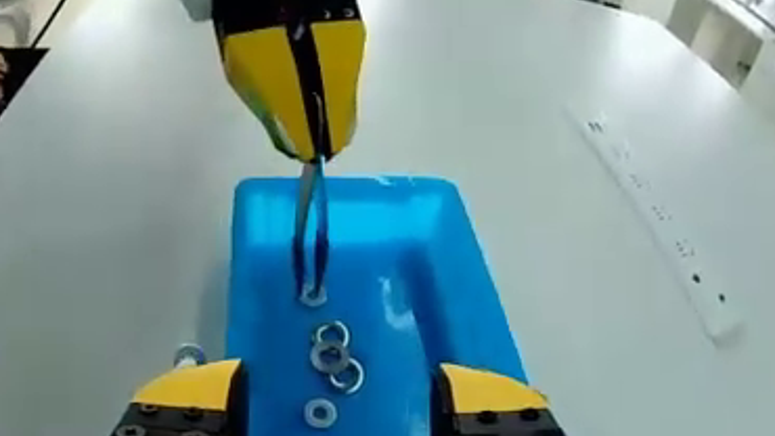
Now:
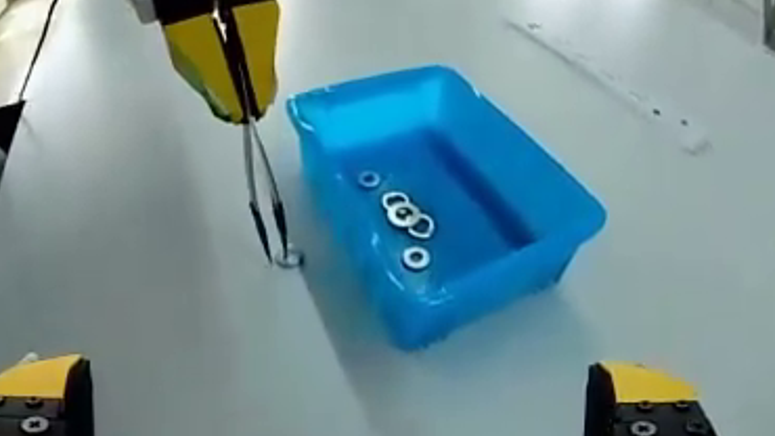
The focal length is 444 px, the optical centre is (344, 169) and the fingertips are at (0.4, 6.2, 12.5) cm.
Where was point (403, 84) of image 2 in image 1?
[393, 194]
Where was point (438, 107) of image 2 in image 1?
[432, 226]
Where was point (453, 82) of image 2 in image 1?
[452, 203]
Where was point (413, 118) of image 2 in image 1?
[399, 231]
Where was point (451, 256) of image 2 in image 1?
[362, 422]
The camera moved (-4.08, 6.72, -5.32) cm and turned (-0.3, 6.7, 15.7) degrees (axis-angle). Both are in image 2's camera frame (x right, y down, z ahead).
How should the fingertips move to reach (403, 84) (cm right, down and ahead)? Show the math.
Same point in image 1: (393, 194)
Lens distortion: small
Without the rotation = (393, 194) rotated by (0.3, -6.7, -15.7) degrees = (346, 184)
Shift in y = 184 - 84 = 100 px
Pixels from centre = 184 - 169 = 15 px
Depth = (focal length · move down - pixels from centre · move ahead) / shift = (444 · 6.72 - 15 · (-5.32)) / 100 = (2983.68 - (-79.8)) / 100 = 3063.48 / 100 = 30.6 cm
Right of the camera = (x - centre x) · depth / focal length = (403 - 344) · 30.6 / 444 = 4.1 cm
Down from the camera = (y - centre y) · depth / focal length = (84 - 169) · 30.6 / 444 = -5.9 cm
Offset = (right, down, depth) - fingertips = (4.1, -5.9, 30.6) - (0.4, 6.2, 12.5) = (3.7, -12.1, 18.1) cm
Between the fingers? no
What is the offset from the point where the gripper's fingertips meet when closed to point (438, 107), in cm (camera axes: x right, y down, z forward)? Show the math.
Same point in image 1: (432, 226)
Lens distortion: small
Without the rotation = (432, 226) rotated by (0.3, -6.7, -15.7) degrees = (391, 204)
Shift in y = 204 - 107 = 97 px
Pixels from centre = 204 - 169 = 35 px
Depth = (focal length · move down - pixels from centre · move ahead) / shift = (444 · 6.72 - 35 · (-5.32)) / 97 = (2983.68 - (-186.2)) / 97 = 3169.88 / 97 = 32.7 cm
Right of the camera ≈ 7.1 cm
Down from the camera ≈ -4.6 cm
Offset = (right, down, depth) - fingertips = (7.1, -4.6, 32.7) - (0.4, 6.2, 12.5) = (6.7, -10.8, 20.2) cm
Between the fingers? no
